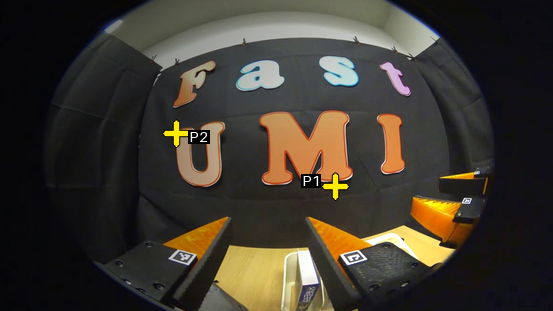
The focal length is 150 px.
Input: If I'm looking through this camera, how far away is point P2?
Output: Roughly 65.7 cm.
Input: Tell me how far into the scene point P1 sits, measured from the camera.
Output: Roughly 57.8 cm.
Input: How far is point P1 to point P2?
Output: Roughly 81.5 cm.
